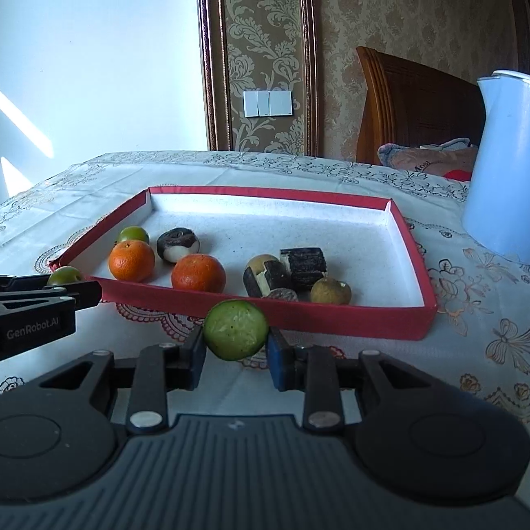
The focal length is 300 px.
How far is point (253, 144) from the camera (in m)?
0.992
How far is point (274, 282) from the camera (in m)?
0.210
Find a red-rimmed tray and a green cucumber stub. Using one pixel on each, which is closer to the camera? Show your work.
Red-rimmed tray: at (363, 236), depth ~ 31.5 cm
Green cucumber stub: at (236, 328), depth ~ 13.2 cm
Comparison: 13.2 < 31.5
Answer: green cucumber stub
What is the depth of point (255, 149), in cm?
100.6
